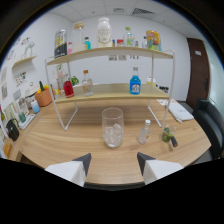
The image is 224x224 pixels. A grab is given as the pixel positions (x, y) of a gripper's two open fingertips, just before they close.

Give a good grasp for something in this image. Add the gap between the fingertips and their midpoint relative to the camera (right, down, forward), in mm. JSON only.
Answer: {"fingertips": [[99, 122], [126, 121]], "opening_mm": 83, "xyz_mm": [3, 28, 265]}

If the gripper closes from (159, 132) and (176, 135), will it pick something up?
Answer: Yes

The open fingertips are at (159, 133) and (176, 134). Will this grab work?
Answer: Yes

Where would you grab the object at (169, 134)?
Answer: [[160, 136], [175, 137]]

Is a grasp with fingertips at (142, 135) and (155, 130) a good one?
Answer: No

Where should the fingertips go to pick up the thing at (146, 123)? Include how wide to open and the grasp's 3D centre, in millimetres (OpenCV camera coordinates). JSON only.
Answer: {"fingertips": [[138, 126], [152, 131]], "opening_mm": 52, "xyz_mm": [114, 57, 281]}

